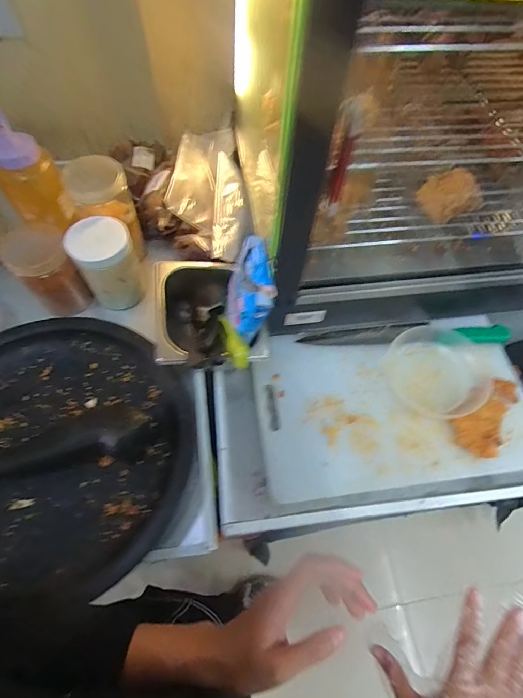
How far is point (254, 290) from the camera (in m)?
0.462
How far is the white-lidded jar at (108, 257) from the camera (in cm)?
60.4
